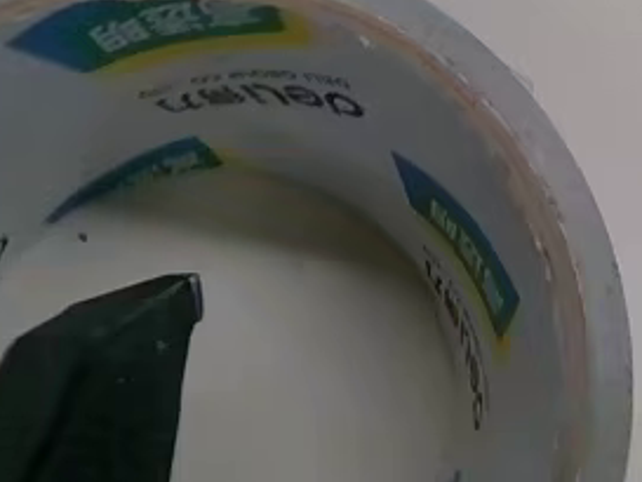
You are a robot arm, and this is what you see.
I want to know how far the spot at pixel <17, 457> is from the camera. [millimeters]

66mm.

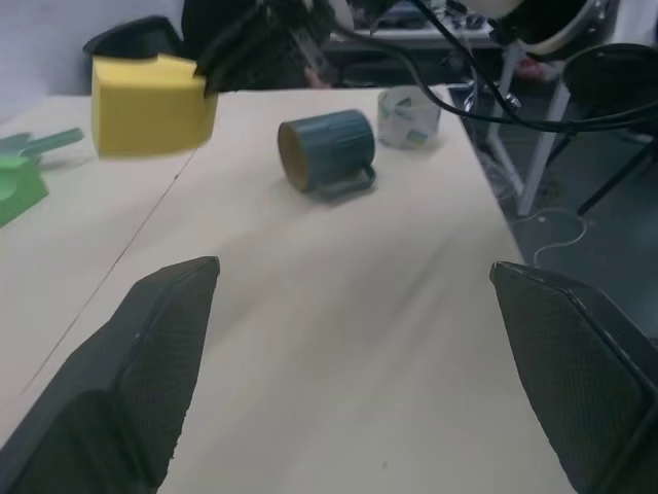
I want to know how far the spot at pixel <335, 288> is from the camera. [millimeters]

364mm.

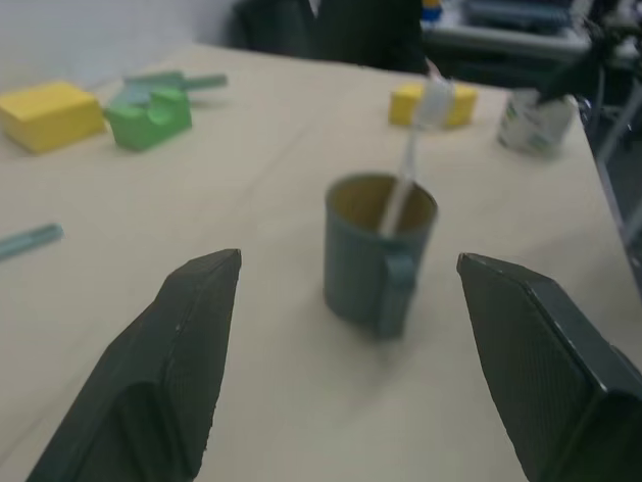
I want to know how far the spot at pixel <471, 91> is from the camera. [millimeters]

604mm.

